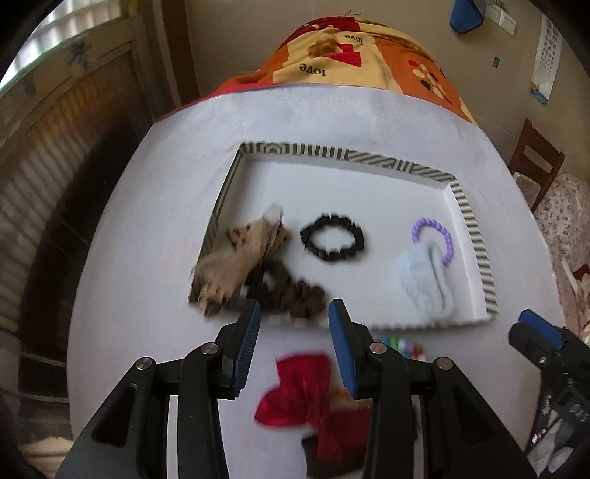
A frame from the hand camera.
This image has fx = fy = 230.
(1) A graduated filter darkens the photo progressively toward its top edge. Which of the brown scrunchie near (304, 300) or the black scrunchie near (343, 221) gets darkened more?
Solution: The black scrunchie
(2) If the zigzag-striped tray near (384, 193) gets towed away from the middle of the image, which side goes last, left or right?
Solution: Left
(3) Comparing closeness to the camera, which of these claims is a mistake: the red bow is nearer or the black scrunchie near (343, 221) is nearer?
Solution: The black scrunchie is nearer
